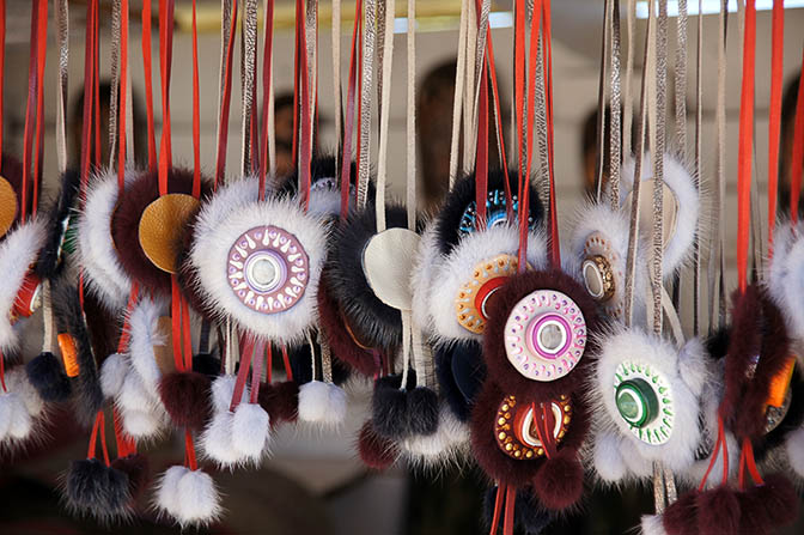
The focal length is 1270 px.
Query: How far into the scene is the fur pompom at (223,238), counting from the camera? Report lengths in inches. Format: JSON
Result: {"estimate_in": 27}
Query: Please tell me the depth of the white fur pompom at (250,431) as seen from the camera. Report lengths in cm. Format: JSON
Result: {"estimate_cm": 68}
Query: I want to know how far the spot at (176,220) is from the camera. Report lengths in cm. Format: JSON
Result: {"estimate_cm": 72}
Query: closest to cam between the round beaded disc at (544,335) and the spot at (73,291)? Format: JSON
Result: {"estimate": "round beaded disc at (544,335)"}
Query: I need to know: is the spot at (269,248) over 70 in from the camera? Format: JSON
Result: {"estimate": false}
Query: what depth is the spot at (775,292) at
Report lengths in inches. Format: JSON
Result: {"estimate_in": 23}
